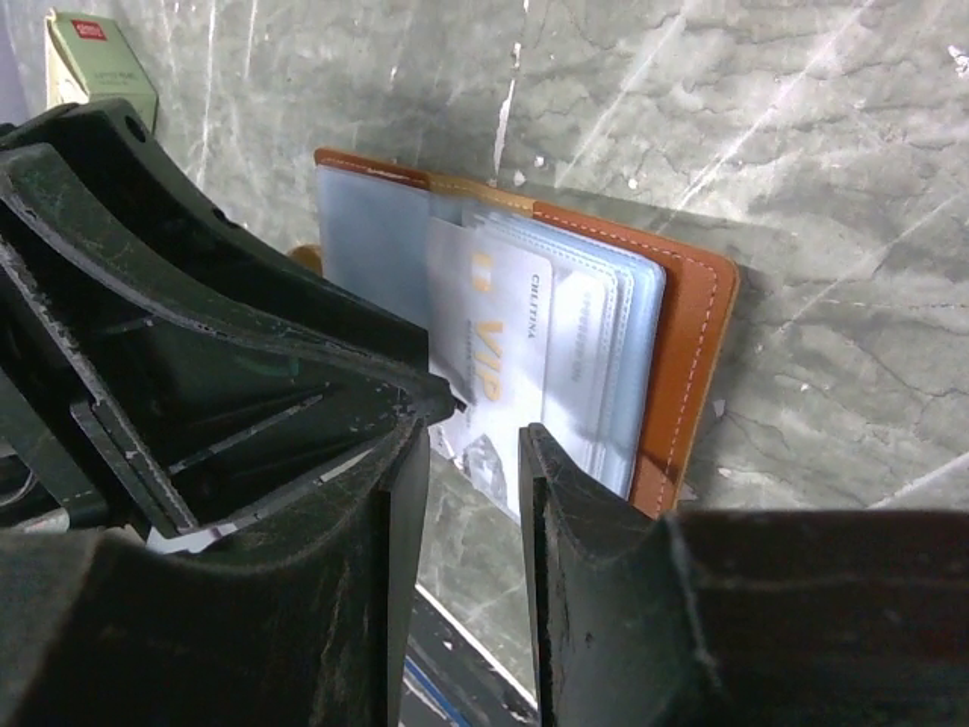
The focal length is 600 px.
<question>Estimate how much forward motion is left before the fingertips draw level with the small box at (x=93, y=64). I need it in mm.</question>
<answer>218</answer>
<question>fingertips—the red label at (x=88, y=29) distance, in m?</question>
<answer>0.316</answer>
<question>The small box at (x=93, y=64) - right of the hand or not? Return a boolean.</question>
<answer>false</answer>
